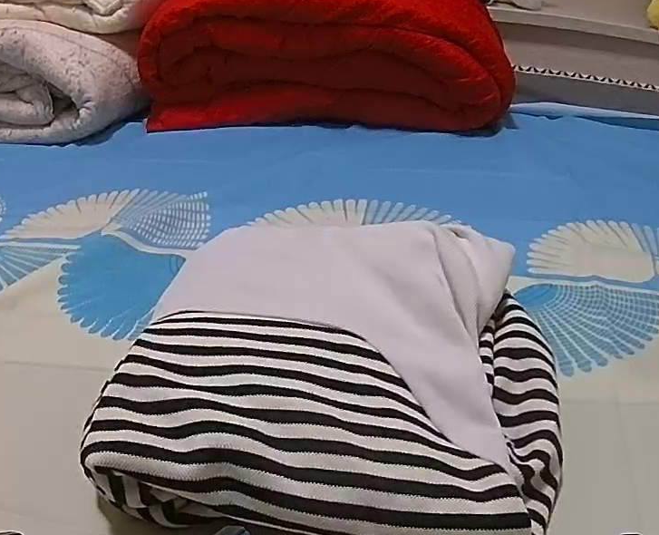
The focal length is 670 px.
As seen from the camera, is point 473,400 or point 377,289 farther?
point 377,289

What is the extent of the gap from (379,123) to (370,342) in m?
0.671

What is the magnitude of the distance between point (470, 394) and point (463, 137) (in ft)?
2.203

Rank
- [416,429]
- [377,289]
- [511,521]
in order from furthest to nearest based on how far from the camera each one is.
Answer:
[377,289]
[416,429]
[511,521]

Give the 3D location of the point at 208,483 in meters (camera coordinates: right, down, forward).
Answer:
(-0.062, 0.104, 0.318)

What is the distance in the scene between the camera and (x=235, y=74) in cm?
99.9

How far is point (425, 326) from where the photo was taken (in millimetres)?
409

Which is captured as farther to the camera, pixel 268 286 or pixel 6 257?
pixel 6 257

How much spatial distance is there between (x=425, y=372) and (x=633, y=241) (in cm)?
40.7

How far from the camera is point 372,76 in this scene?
966 mm

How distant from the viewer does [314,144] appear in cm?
94.2

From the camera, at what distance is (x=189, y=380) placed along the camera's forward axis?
35.6cm

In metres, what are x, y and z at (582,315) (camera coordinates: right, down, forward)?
(0.210, 0.037, 0.538)

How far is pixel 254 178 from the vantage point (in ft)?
2.734

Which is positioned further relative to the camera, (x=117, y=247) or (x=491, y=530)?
(x=117, y=247)

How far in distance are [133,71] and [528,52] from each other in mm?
814

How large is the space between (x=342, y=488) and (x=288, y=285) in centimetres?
16.3

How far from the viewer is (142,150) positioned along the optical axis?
96.9 cm

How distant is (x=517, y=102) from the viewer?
112.8 cm

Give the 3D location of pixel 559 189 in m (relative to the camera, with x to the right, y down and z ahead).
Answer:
(0.278, -0.102, 0.797)

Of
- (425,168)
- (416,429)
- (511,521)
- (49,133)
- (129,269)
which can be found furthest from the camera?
(49,133)

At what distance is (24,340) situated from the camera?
530 mm

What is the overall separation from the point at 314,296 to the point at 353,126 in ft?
2.076
